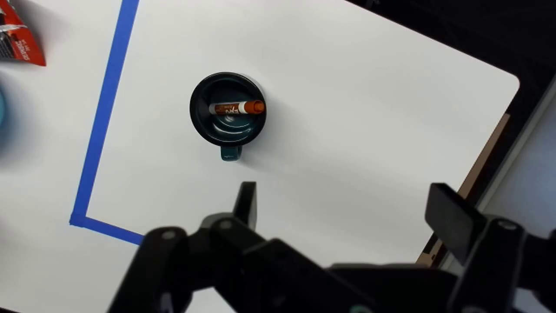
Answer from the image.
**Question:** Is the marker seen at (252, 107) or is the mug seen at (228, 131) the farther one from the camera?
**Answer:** That's the mug.

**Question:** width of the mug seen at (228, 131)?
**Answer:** 105 mm

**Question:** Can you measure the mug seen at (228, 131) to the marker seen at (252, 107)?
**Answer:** Close to 97 mm.

